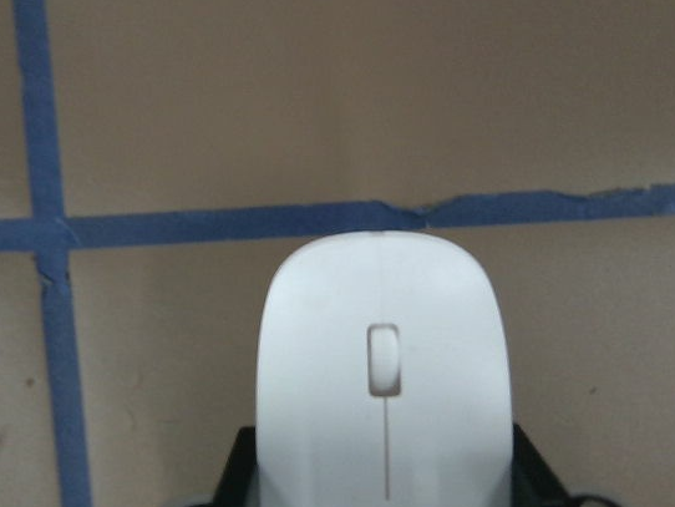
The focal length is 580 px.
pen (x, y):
no pen visible
the mouse located at 382,383 z distance from camera:
12.6 cm
3D distance between the spot at 217,343 and the spot at 299,258:
6.4 cm
